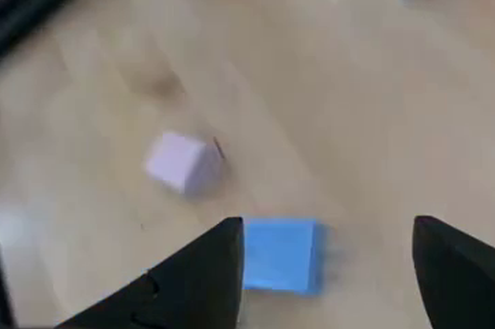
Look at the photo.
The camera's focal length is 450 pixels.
(1) The pink block at 182,161 and the blue block at 281,255: which is further from the camera?
Solution: pink block
(2) the pink block at 182,161, width
Measure in mm. Leave out the unit.
Solution: 60
(3) For the log: distance between the blue block at 281,255 and the pink block at 182,161? Measure in mm. Leave out the unit.
Solution: 109
